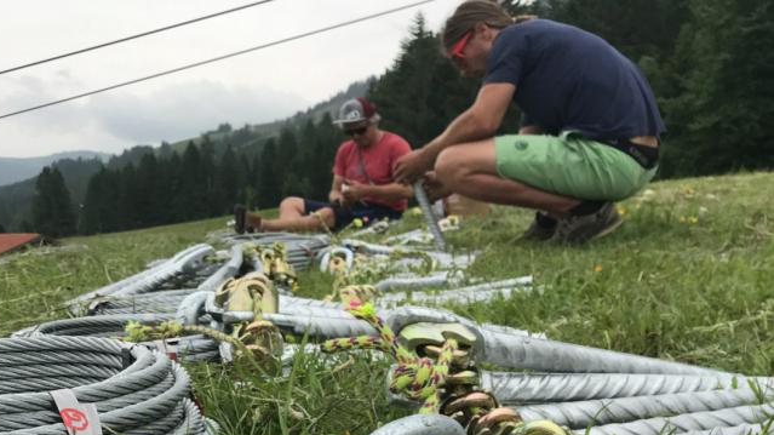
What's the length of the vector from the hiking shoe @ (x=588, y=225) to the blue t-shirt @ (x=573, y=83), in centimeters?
~47.6cm
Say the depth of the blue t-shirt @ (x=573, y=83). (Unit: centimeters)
~354.1cm
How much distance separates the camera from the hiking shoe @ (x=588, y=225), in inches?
~145.0in
